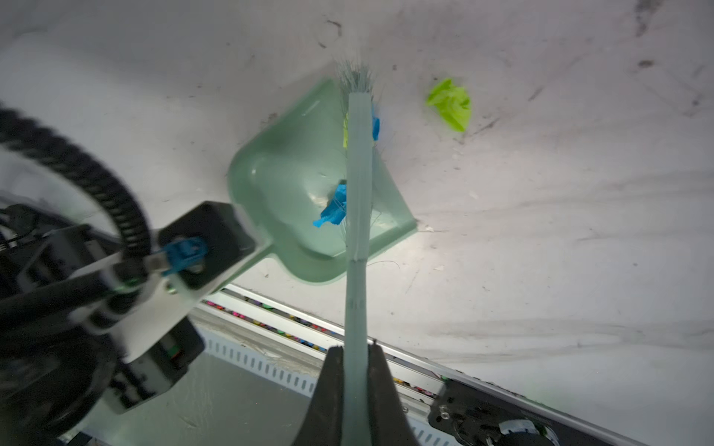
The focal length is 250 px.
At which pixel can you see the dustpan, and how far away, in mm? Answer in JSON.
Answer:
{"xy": [285, 193], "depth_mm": 252}

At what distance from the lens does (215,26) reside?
21.6 centimetres

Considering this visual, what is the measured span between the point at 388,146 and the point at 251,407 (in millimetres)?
413

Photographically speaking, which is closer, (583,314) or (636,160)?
(636,160)

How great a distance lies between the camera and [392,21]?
19.0cm

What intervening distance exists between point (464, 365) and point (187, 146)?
369 millimetres

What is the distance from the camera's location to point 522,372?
26.6 cm

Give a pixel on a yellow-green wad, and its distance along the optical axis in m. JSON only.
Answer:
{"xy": [450, 104], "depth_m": 0.196}

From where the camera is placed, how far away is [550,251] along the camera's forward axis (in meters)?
0.221

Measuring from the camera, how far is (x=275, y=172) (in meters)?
0.247

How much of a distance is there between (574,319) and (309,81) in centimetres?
31.8

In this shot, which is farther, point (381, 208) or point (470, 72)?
point (381, 208)

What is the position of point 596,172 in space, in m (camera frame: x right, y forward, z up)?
(0.190, 0.195, 0.032)

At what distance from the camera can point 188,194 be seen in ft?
0.912

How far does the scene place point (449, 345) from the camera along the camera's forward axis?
0.274m

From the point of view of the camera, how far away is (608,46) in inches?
6.70

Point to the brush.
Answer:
(359, 162)

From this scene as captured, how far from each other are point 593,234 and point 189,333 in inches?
12.42

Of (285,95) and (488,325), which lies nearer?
(285,95)

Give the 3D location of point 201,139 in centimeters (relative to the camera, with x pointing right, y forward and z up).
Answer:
(-15.2, 25.3, 7.2)
